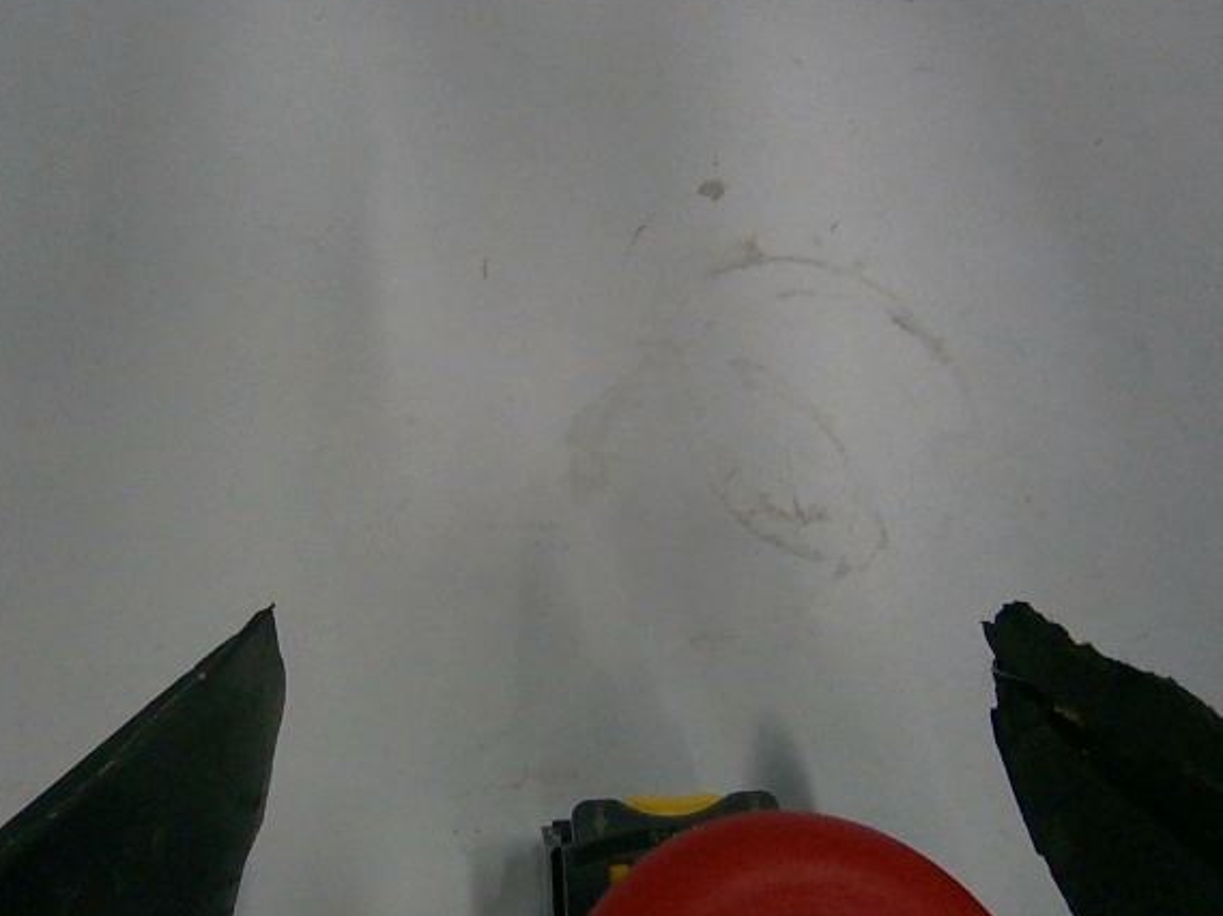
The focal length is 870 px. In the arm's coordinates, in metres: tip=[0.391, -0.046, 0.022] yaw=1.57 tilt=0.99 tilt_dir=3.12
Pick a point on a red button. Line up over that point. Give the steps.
Red button: pixel (753, 891)
Going straight down, the gripper lands at: (612, 726)
Error right in the picture ≈ 0.006 m
Error up in the picture ≈ -0.023 m
Picture right, in the arm's axes = (cos(yaw), sin(yaw)) = (cos(1.57), sin(1.57)) = (0.001, 1.000)
Picture up, in the arm's axes = (-sin(yaw), cos(yaw)) = (-1.000, 0.001)
Move = error right · picture right + error up · picture up = 0.006 · (0.001, 1.000) + (-0.023) · (-1.000, 0.001) = (0.023, 0.006) m
Goal = tip + move = (0.391, -0.046) + (0.023, 0.006) = (0.414, -0.040) m
Distance to move = √(0.023² + 0.006²) = 0.024 m
Lined up already (within 0.02 m)? 0.024 ≥ 0.02, so no
